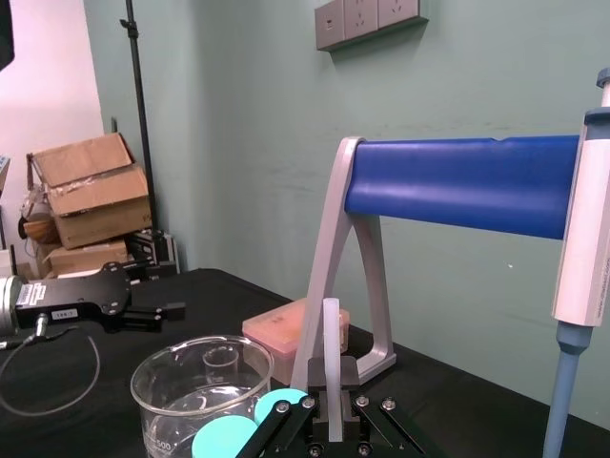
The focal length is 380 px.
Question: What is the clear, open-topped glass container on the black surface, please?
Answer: It is a glass beaker.

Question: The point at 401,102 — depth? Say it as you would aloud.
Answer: seven hundred forty-three millimetres

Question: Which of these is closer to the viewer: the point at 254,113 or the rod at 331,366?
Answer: the rod at 331,366

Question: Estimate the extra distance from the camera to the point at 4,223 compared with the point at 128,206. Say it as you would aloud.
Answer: three hundred sixty-nine millimetres

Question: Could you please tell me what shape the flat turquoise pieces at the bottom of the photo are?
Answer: Round, like discs

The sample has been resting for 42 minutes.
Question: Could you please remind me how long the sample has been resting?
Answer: The sample has been resting for 42 minutes.

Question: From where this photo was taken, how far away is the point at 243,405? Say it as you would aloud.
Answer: two hundred twenty millimetres

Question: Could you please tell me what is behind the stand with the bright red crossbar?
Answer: The stand's crossbar is actually blue rather than red, and a wall is behind it.

